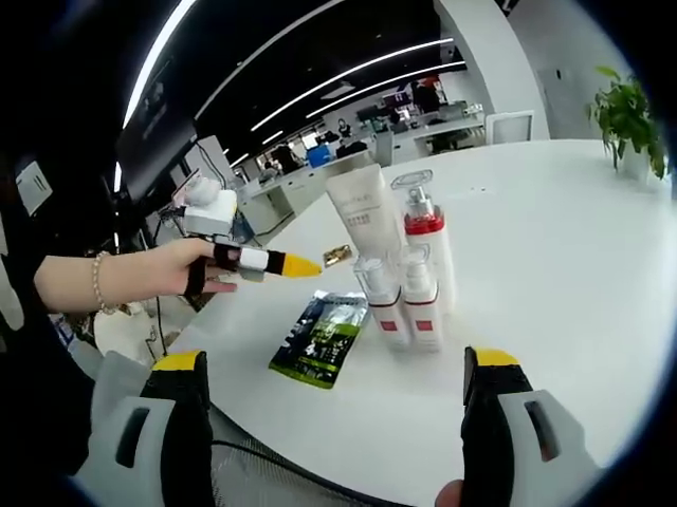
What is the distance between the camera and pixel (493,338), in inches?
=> approximately 7 in
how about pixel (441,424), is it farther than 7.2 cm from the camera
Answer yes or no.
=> yes
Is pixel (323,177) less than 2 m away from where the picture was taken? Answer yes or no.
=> no
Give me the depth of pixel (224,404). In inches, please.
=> approximately 10 in
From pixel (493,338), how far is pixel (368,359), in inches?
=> approximately 6 in
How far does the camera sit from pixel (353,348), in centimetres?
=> approximately 26 cm
